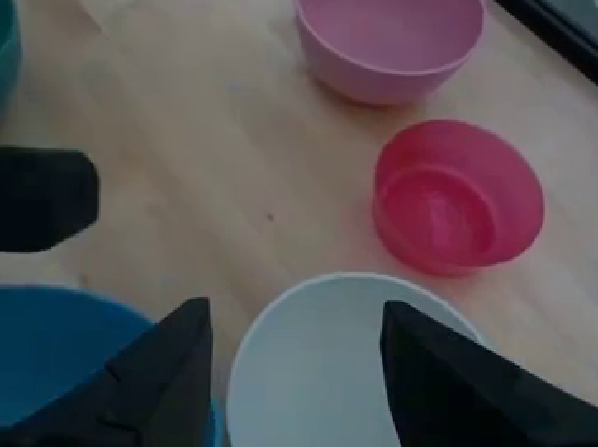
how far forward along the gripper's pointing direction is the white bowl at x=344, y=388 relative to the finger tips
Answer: Approximately 0.199m
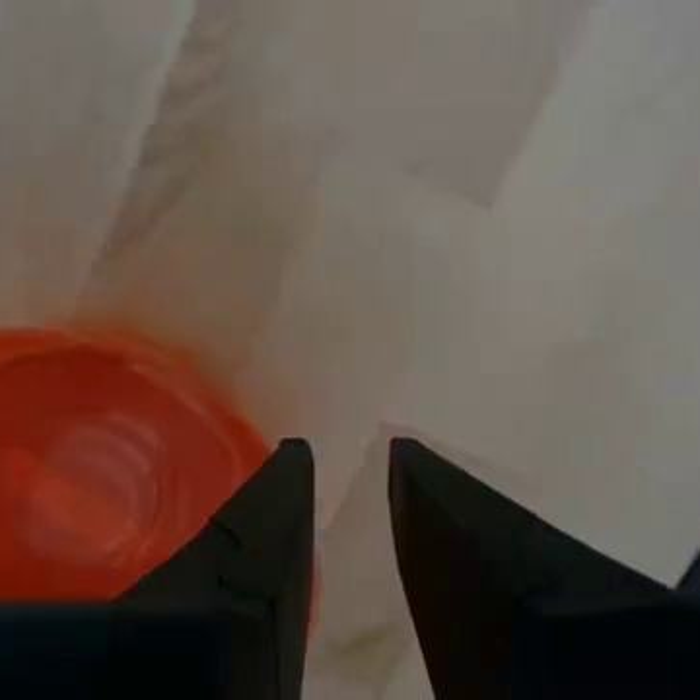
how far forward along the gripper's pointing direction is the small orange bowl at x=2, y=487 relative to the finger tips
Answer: Approximately 0.046m
